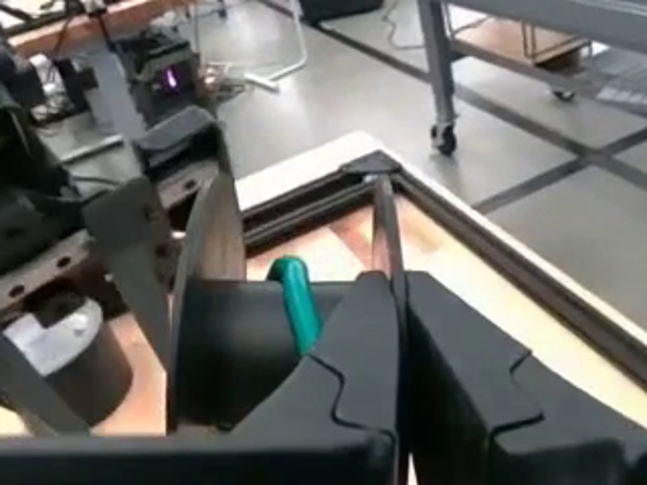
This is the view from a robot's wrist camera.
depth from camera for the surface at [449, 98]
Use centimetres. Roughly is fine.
232 cm

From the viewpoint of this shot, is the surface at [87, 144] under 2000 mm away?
nope

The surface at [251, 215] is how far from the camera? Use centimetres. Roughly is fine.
79 cm

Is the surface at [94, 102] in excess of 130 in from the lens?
nope

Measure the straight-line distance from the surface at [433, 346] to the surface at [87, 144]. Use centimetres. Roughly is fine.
329 cm

